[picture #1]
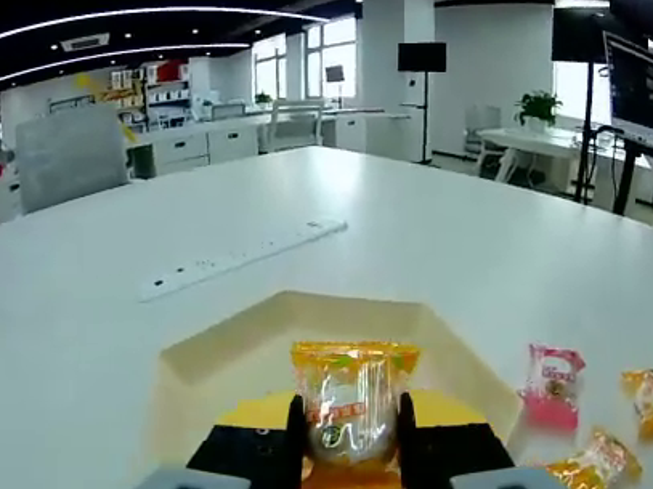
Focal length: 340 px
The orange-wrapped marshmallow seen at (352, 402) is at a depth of 96 millimetres.
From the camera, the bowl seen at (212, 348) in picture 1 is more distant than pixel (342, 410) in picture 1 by 127 millimetres.
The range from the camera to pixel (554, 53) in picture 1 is 1342 millimetres.
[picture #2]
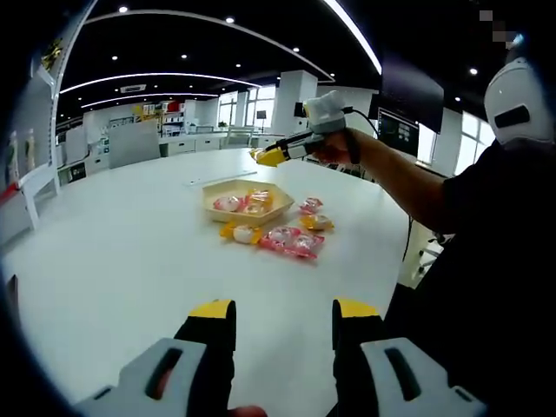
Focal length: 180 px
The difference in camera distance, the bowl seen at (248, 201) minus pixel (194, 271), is 154 millimetres.
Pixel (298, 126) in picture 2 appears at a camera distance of 4048 millimetres.
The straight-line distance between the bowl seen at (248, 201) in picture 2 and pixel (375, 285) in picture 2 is 282 millimetres.
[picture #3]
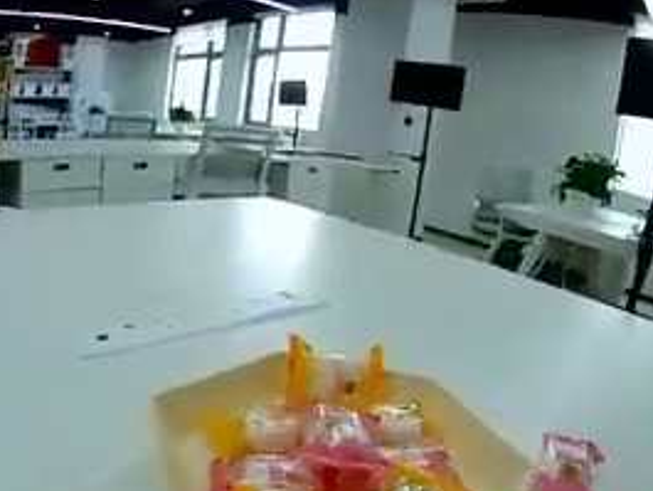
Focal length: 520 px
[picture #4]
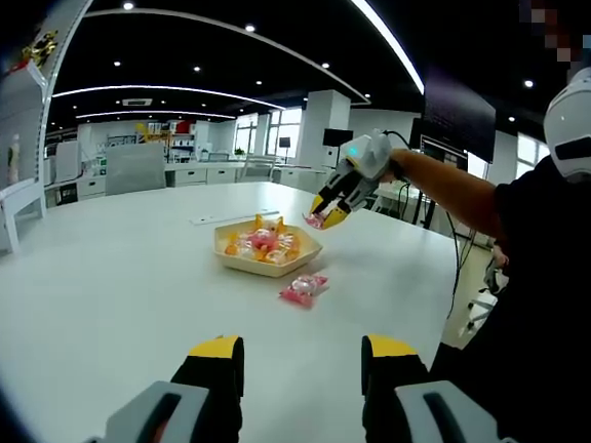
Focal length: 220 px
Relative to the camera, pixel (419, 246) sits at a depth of 559 millimetres.
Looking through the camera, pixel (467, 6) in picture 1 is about 3760 millimetres away.
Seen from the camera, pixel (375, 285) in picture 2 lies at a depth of 230 millimetres.
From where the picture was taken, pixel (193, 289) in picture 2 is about 191 millimetres away.
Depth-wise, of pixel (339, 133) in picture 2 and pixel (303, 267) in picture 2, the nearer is pixel (303, 267) in picture 2.
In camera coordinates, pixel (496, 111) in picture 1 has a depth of 2970 millimetres.
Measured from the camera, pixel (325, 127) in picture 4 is 4215 millimetres away.
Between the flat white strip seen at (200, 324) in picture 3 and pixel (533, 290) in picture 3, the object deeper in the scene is pixel (533, 290) in picture 3.
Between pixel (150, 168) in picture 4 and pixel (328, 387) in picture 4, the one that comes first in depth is pixel (328, 387) in picture 4.
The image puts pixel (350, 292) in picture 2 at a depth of 218 millimetres.
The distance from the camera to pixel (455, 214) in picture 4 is 326 millimetres.
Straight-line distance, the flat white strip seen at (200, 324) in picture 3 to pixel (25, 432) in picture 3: 225 millimetres.
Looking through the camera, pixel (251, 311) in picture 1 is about 245 millimetres away.
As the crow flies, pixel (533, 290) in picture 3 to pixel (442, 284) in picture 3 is 174 millimetres.
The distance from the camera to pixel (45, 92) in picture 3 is 5601 millimetres.
